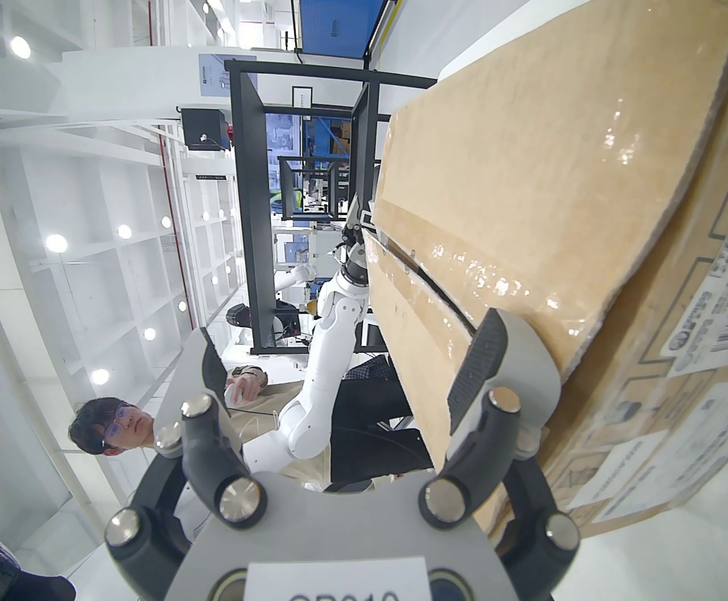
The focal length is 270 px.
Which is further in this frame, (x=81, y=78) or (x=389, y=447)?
(x=81, y=78)

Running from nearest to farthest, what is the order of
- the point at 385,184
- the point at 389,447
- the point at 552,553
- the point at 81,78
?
1. the point at 552,553
2. the point at 385,184
3. the point at 389,447
4. the point at 81,78

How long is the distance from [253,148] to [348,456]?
38.94 inches

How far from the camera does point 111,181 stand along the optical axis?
3736 mm

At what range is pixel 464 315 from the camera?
0.463 ft

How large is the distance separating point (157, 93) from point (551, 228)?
428.9 cm

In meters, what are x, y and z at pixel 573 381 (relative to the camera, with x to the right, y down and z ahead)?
(0.075, 0.027, 0.089)

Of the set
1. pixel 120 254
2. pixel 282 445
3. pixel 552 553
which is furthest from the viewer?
pixel 120 254

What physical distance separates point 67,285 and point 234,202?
2.879 m

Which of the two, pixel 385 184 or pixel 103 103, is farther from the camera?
pixel 103 103

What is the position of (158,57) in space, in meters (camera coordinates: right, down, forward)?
(-2.141, -2.709, 2.785)

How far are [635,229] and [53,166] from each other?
4818 millimetres

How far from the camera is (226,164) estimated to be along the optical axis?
4392 millimetres

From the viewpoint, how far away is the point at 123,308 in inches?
160.79

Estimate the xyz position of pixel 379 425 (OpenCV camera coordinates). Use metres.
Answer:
(0.098, 0.470, 1.034)

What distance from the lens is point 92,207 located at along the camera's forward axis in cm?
351.8

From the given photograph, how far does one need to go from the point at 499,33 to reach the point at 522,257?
0.444m

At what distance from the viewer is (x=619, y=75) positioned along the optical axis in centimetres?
6.5

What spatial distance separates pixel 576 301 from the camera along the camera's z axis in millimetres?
81

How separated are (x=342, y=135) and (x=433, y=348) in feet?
10.714

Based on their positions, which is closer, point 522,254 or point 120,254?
point 522,254

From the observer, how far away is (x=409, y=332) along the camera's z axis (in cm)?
23.0

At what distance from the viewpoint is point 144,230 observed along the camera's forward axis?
4.428 m
